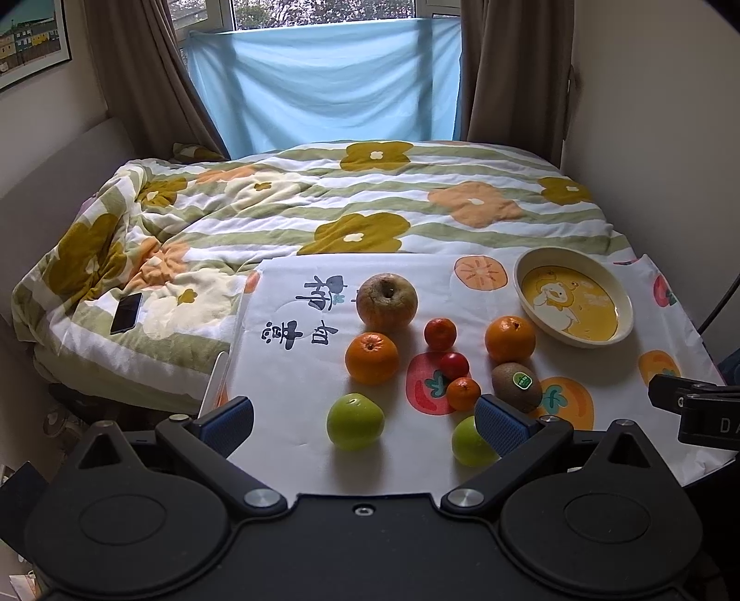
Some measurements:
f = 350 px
Which way do you tap the phone near (126, 312), left or right in this view, to open the gap between it and the green apple near (355, 421)? Left.
If the hand sits mid-frame, which side of it, left or right, has more room to spare because of the phone near (126, 312)? Right.
Dragging both straight at the camera, does the small tangerine near (440, 333) reach it before the phone near (126, 312)? Yes.
If y counts upward from the bottom of the image, does max(y of the green apple near (355, 421), y of the brownish apple near (387, 301)) equal the y of the green apple near (355, 421)? No.
Suppose the wrist-camera picture is spun 180 degrees. Of the brownish apple near (387, 301) or the green apple near (355, 421), which ends up closer to the image's bottom? The brownish apple.
If an editor dragged the two together until they overlapped, respecting occlusion by depth, which of the green apple near (355, 421) or the phone near (126, 312) would get covered? The phone.
